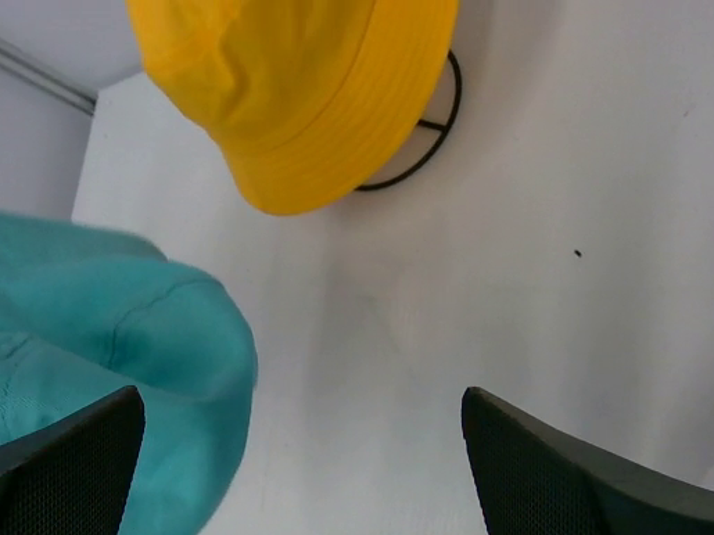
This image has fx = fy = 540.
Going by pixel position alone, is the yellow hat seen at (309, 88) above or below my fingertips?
above

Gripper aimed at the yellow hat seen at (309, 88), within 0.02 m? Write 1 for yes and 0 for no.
0

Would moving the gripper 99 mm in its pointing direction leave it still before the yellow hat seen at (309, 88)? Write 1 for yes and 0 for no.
1

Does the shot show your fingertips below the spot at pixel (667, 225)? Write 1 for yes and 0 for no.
1

